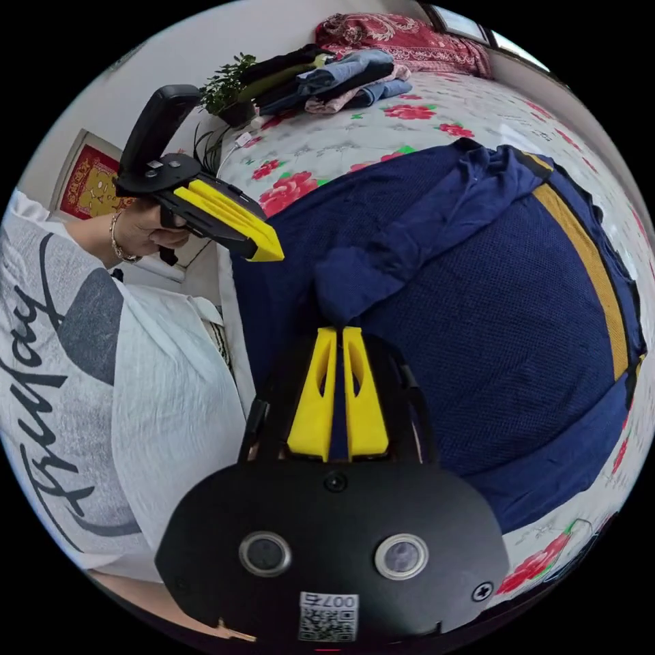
point (433, 227) observed depth:
17.7 cm.
range point (288, 484) to point (433, 227):
24.7 cm.
point (288, 484) or point (486, 418) in front:
Point (288, 484).
point (222, 256) camera depth:
30.3 cm.
point (481, 290) behind point (357, 421) (depth):
8.4 cm.
estimated depth of point (381, 428):
6.3 cm.
